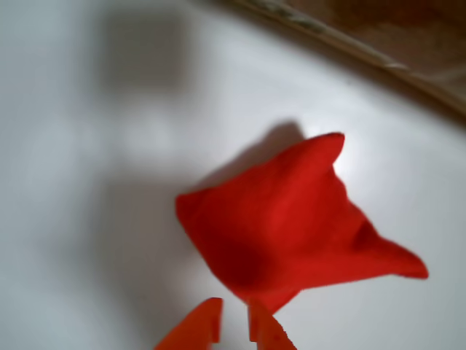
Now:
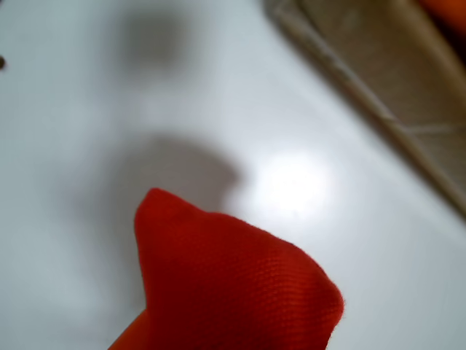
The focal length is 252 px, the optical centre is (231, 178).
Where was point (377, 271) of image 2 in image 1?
[446, 259]
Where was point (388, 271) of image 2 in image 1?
[460, 255]
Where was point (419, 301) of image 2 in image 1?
out of view
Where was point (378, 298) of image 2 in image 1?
[454, 289]
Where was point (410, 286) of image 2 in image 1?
out of view
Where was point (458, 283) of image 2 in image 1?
out of view
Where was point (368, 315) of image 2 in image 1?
[445, 310]
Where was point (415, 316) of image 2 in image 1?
out of view
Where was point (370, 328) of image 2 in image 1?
[450, 323]
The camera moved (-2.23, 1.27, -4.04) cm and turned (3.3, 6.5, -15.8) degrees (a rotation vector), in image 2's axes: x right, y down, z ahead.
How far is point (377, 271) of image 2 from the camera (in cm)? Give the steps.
In image 1: (446, 259)
Lens distortion: small
With the camera's turn undone = (446, 259) rotated by (-3.3, -6.5, 15.8) degrees = (376, 317)
Disparity in y = 317 - 271 = 46 px
Pixels from centre = 317 - 178 = 139 px
Depth = (focal length × move down - pixels from centre × move ahead) / disparity = (252 × 1.27 - 139 × (-4.04)) / 46 = (320.04 - (-561.56)) / 46 = 881.6 / 46 = 19.2 cm
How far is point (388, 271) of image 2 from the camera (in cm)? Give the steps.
In image 1: (460, 255)
Lens distortion: small
With the camera's turn undone = (460, 255) rotated by (-3.3, -6.5, 15.8) degrees = (389, 316)
Disparity in y = 316 - 271 = 45 px
Pixels from centre = 316 - 178 = 138 px
Depth = (focal length × move down - pixels from centre × move ahead) / disparity = (252 × 1.27 - 138 × (-4.04)) / 45 = (320.04 - (-557.52)) / 45 = 877.56 / 45 = 19.5 cm
